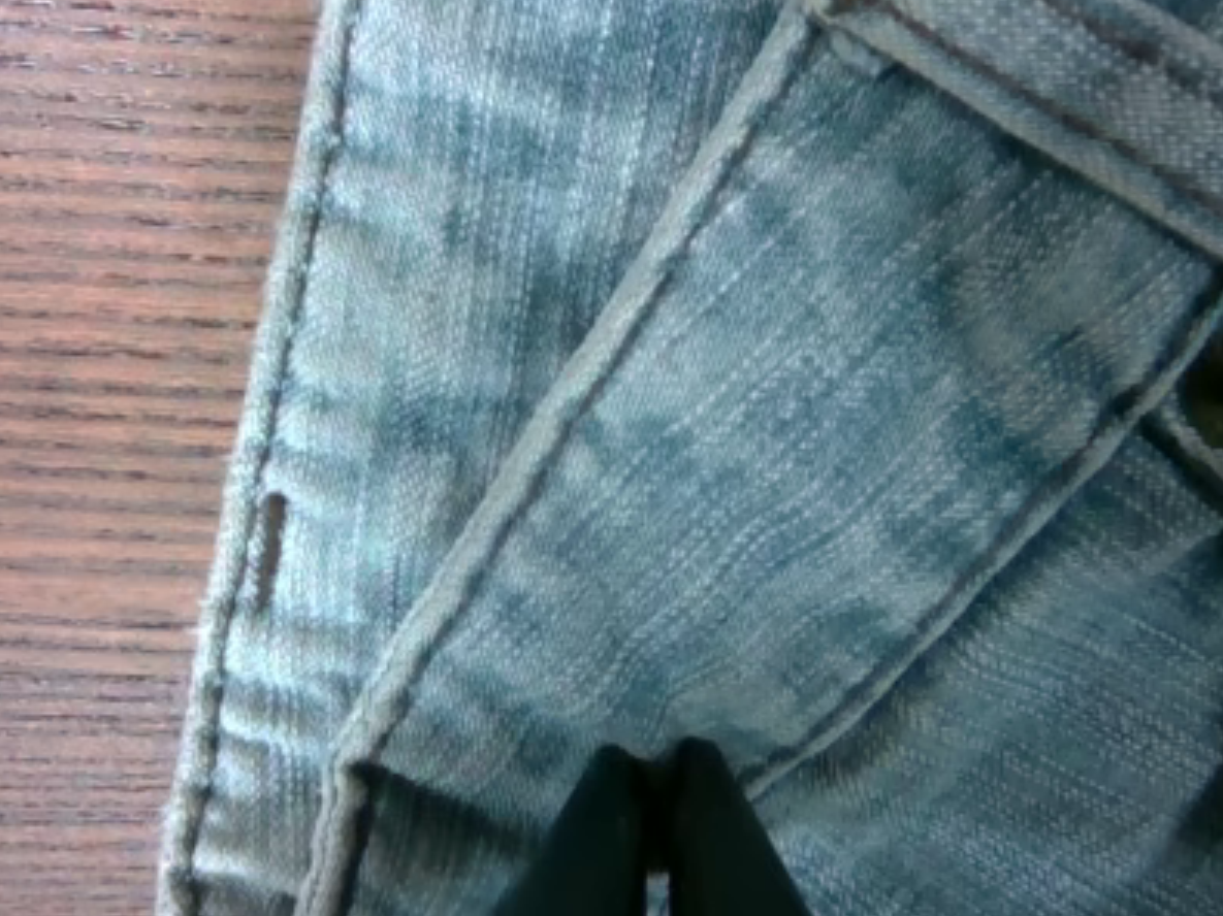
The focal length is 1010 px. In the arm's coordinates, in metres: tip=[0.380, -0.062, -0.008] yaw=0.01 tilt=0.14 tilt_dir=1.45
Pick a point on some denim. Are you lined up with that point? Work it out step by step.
Denim: at (822, 171)
Spot straight below the gripper: (656, 791)
Gap right in the picture ~ 0.013 m
Gap up in the picture ~ 0.057 m
Picture right, in the arm's axes = (cos(yaw), sin(yaw)) = (cos(0.01), sin(0.01)) = (1.000, 0.010)
Picture up, in the arm's axes = (-sin(yaw), cos(yaw)) = (-0.010, 1.000)
Move = gap right * picture right + gap up * picture up = 0.013 * (1.000, 0.010) + 0.057 * (-0.010, 1.000) = (0.012, 0.057) m
Goal = tip + move = (0.380, -0.062) + (0.012, 0.057) = (0.392, -0.005) m
Distance to move = sqrt(0.012**2 + 0.057**2) = 0.058 m
Lined up (within 0.02 m)? 0.058 >= 0.02, so no
